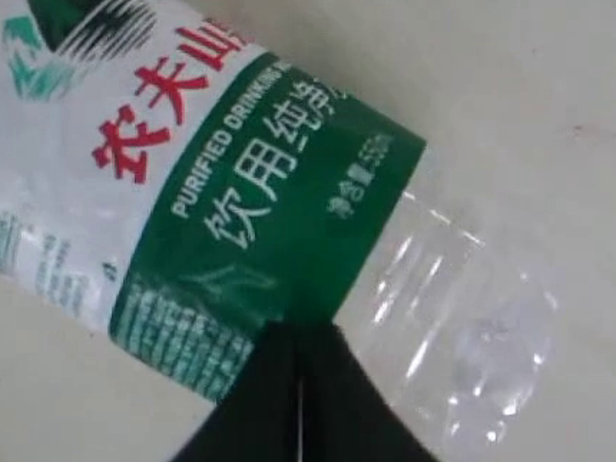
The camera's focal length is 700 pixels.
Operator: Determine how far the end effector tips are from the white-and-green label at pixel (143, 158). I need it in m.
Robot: 0.046 m.
